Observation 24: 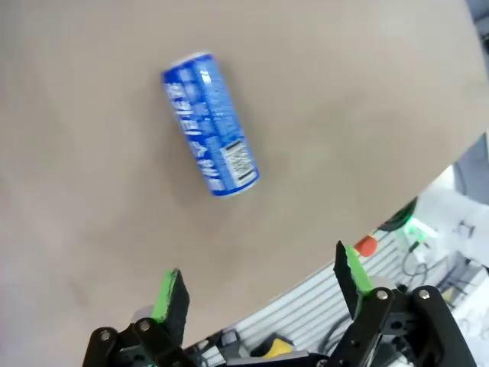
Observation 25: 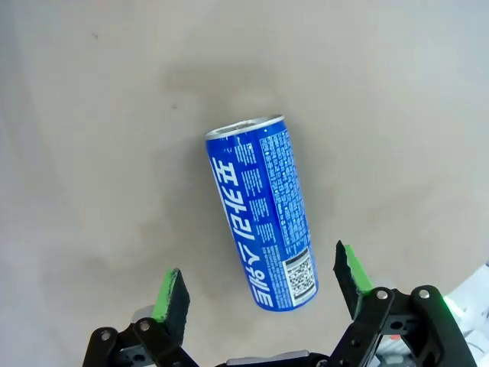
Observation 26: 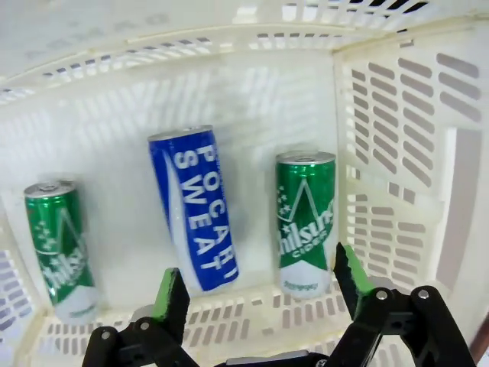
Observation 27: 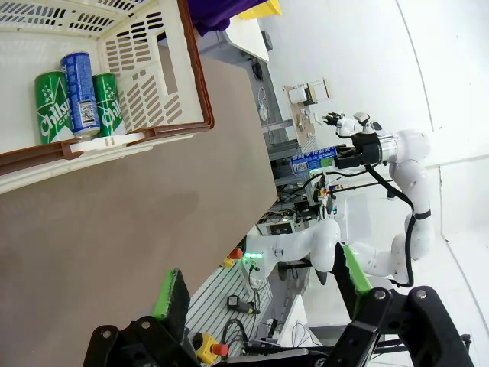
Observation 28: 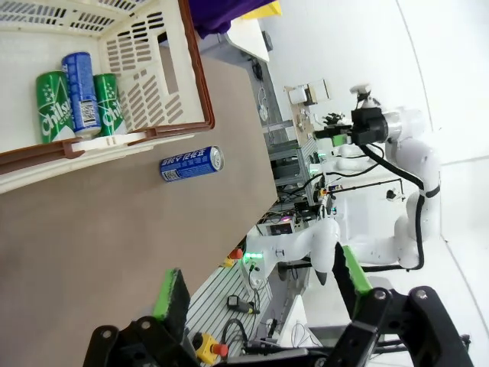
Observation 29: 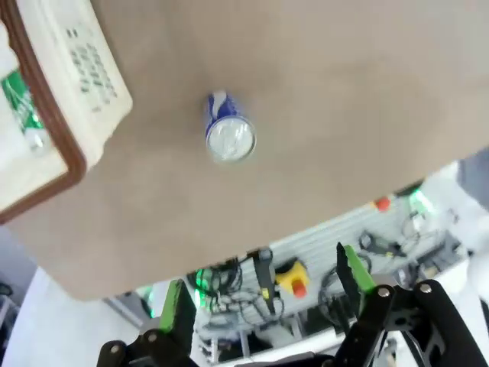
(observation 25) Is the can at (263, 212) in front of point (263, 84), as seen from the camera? Yes
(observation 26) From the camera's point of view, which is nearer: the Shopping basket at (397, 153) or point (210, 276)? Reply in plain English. the Shopping basket at (397, 153)
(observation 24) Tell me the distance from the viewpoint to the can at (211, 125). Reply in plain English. 9.3 inches, roughly.
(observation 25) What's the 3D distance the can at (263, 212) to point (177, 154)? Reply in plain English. ~3.0 inches
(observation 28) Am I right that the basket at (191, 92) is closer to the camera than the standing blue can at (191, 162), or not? Yes
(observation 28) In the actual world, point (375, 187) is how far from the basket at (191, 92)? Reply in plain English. approx 156.0 inches
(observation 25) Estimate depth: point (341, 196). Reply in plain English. Roughly 8.8 inches.
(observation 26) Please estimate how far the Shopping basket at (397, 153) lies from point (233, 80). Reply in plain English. About 5.7 inches apart.
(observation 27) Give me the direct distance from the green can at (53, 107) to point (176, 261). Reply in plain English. Roughly 15.5 inches in a straight line.
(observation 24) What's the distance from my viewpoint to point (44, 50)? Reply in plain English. 8.4 inches from the camera.
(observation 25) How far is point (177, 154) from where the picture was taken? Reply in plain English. Estimated at 7.5 inches.
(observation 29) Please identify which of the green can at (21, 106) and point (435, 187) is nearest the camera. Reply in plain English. The green can at (21, 106), by the look of it.
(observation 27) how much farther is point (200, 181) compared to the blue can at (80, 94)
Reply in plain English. Point (200, 181) sits 14.2 inches further back.
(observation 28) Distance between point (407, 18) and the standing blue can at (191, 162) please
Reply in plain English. It's about 172.1 inches.
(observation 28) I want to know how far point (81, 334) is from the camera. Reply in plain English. Its depth is about 13.0 inches.
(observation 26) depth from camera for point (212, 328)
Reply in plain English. 9.5 inches.
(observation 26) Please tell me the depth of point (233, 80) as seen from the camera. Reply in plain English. It's about 8.9 inches away.
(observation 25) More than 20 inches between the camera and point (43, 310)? No
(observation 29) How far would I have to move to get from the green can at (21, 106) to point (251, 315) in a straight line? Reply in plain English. Approximately 34.8 inches.
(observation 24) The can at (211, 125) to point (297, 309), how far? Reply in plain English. roughly 18.7 inches
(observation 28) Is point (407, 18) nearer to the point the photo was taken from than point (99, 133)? No
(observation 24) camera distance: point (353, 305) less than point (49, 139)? Yes
